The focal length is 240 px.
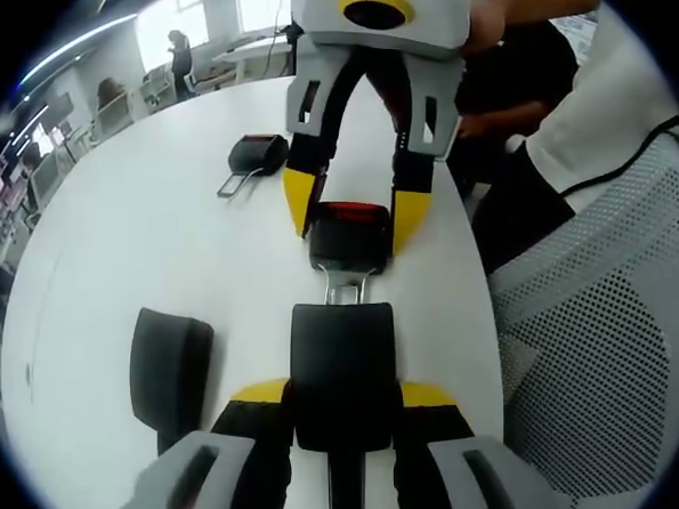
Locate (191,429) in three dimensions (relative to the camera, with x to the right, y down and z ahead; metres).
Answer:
(-0.086, 0.100, 0.092)

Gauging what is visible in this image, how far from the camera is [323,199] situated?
19.6 centimetres

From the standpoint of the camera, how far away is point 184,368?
10.4 cm

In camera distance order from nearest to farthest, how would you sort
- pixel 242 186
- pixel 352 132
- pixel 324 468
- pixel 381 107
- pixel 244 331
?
pixel 324 468 → pixel 244 331 → pixel 242 186 → pixel 352 132 → pixel 381 107

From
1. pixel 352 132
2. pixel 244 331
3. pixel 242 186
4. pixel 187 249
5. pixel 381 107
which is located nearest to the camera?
pixel 244 331

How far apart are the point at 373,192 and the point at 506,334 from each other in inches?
6.05

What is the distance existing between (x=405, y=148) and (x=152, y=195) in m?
0.265

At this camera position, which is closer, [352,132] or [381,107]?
[352,132]

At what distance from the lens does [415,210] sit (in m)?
0.136

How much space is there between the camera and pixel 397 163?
0.128m

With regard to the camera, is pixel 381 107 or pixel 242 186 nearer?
pixel 242 186

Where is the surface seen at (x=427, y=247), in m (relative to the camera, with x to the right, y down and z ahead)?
(0.065, -0.006, 0.170)

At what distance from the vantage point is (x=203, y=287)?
0.151 m

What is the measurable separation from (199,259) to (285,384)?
0.122m

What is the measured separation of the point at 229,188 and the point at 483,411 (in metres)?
0.268

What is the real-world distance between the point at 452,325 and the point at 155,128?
1.912 ft

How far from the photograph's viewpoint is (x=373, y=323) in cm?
10.6

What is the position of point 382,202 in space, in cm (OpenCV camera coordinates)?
(3.6, -4.3, 19.5)

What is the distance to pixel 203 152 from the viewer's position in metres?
0.250

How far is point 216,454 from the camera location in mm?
45

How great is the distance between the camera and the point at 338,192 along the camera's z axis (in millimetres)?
201

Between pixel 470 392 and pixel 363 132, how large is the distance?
274mm

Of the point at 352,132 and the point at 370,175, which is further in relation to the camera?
the point at 352,132
